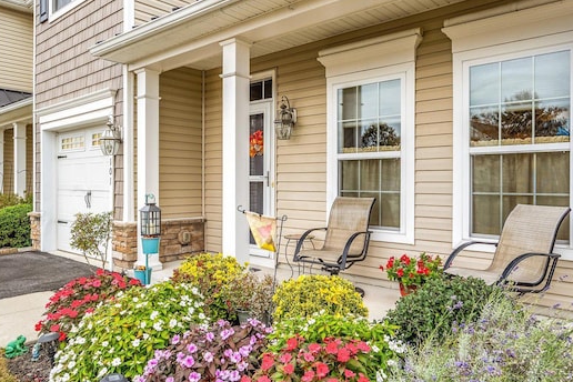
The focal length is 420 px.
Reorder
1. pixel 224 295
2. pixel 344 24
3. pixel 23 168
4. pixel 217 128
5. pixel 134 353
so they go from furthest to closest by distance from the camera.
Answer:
pixel 23 168 → pixel 217 128 → pixel 344 24 → pixel 224 295 → pixel 134 353

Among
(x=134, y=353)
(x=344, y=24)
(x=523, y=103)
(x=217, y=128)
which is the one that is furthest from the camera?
(x=217, y=128)

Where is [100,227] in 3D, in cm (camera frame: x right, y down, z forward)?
(-217, 42, 495)

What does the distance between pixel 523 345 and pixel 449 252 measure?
2387 millimetres

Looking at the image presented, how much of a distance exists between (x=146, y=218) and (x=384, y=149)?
2.68 metres

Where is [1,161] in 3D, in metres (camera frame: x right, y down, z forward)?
(-6.91, -0.72, 10.25)

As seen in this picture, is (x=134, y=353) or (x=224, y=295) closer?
(x=134, y=353)

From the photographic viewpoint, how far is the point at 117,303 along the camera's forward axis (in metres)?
2.63

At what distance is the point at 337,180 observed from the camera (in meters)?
4.73

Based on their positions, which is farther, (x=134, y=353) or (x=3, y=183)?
(x=3, y=183)

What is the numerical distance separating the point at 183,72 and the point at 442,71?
3.59m

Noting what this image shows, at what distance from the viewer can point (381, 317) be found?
3.43 metres

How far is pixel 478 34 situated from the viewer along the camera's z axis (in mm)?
3658

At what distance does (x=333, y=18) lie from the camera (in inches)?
144

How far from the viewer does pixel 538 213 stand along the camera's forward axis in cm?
328

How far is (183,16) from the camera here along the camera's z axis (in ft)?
13.4

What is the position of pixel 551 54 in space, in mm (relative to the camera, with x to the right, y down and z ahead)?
(2124, -1092, 3317)

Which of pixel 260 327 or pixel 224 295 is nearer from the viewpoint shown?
pixel 260 327

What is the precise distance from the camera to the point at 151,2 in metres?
5.58

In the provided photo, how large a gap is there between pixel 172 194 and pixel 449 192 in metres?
3.64

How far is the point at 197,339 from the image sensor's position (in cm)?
216

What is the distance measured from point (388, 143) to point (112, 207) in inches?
149

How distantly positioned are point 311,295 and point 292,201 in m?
2.64
